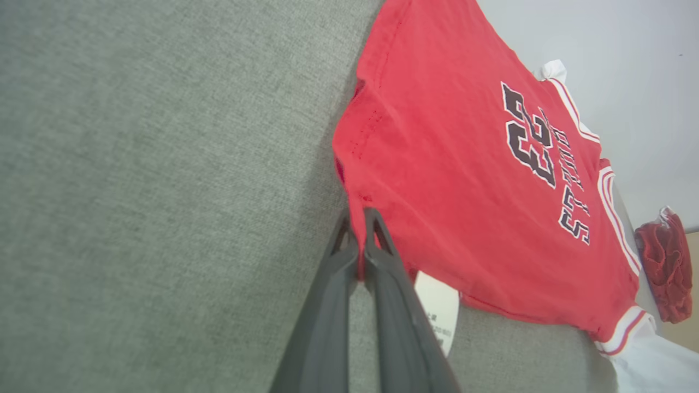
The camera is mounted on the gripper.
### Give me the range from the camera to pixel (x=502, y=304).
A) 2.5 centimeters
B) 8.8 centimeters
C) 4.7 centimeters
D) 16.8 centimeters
D) 16.8 centimeters

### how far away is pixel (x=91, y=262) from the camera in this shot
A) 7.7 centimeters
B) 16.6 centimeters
A) 7.7 centimeters

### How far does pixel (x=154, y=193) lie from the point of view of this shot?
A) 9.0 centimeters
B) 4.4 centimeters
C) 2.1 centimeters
A) 9.0 centimeters

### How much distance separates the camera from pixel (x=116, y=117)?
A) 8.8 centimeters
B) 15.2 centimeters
A) 8.8 centimeters

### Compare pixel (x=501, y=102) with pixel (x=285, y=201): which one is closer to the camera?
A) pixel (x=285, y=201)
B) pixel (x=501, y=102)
A) pixel (x=285, y=201)

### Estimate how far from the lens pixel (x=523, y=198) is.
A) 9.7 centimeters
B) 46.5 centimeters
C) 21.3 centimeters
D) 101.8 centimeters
C) 21.3 centimeters

